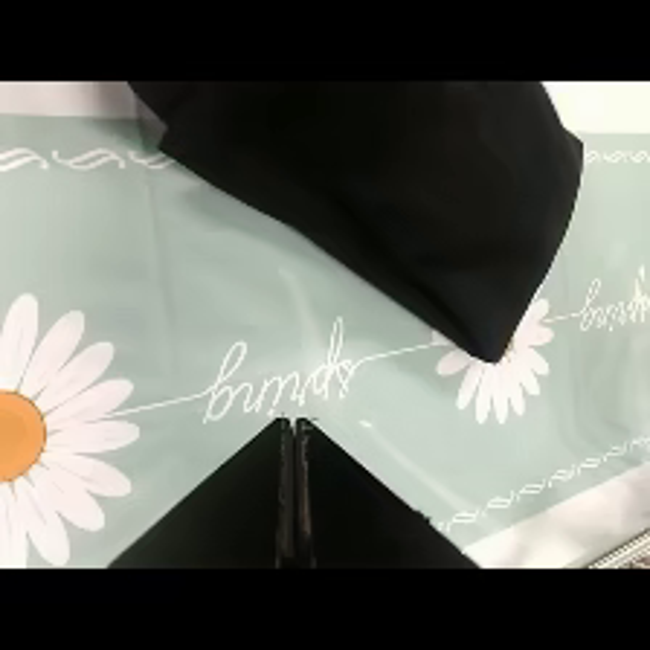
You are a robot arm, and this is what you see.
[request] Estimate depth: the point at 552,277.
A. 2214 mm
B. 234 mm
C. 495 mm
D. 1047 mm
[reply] C.
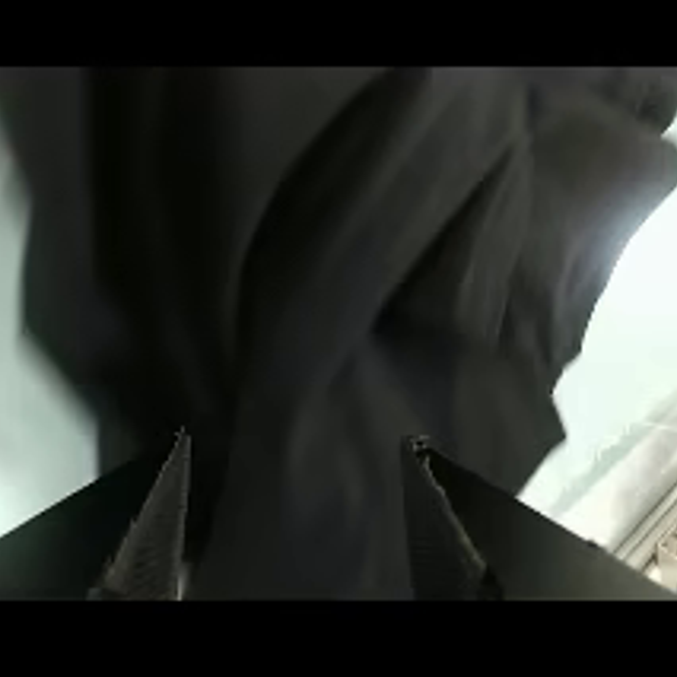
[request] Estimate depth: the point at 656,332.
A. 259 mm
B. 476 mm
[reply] B.
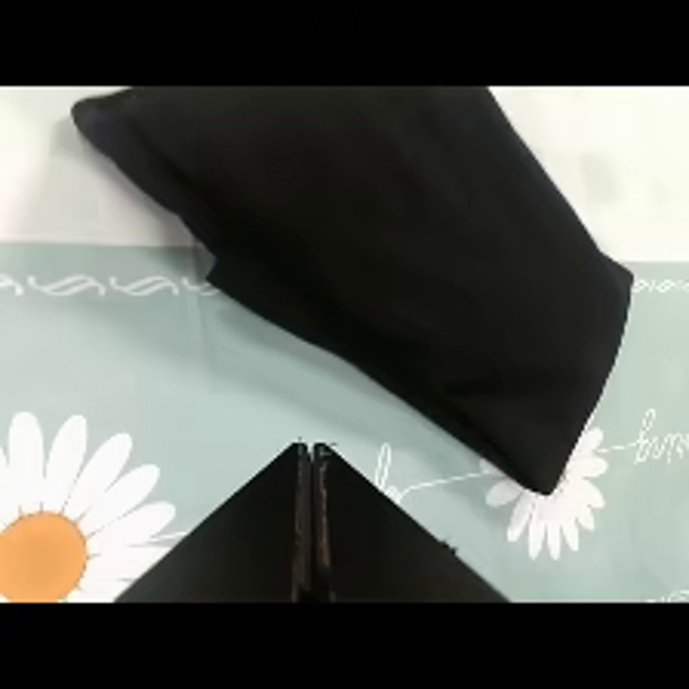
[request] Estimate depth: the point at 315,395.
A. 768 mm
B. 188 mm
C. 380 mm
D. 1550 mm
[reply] C.
